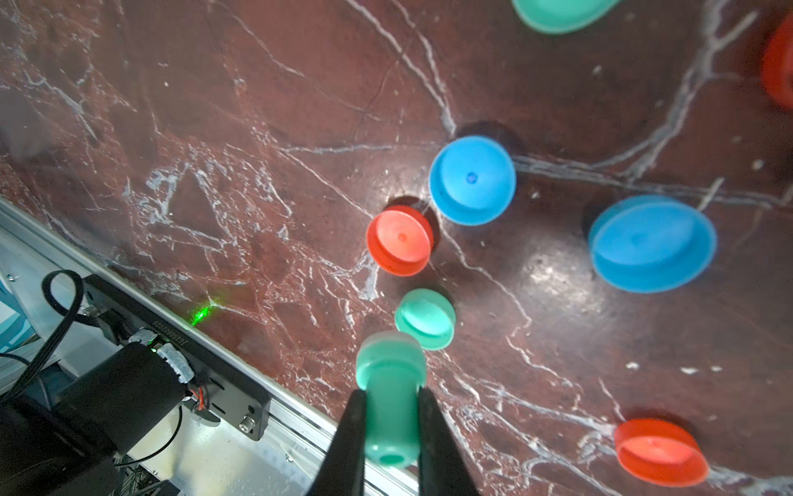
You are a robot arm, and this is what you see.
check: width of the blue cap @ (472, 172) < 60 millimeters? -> Yes.
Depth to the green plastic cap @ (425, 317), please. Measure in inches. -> 4.9 inches.
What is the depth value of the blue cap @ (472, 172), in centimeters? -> 9.2 centimeters.
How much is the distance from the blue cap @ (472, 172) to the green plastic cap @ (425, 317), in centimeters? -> 6.3 centimeters.
